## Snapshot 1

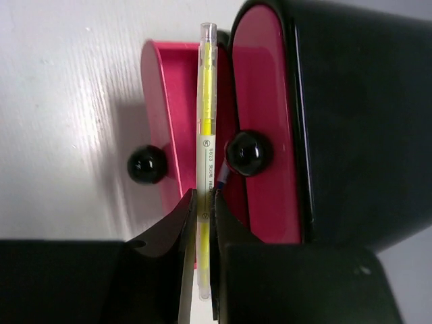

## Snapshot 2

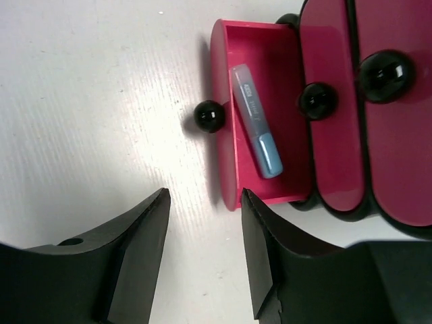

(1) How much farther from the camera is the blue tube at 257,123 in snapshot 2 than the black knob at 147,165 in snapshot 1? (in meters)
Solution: 0.077 m
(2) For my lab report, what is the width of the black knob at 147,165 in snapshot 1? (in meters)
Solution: approx. 0.029 m
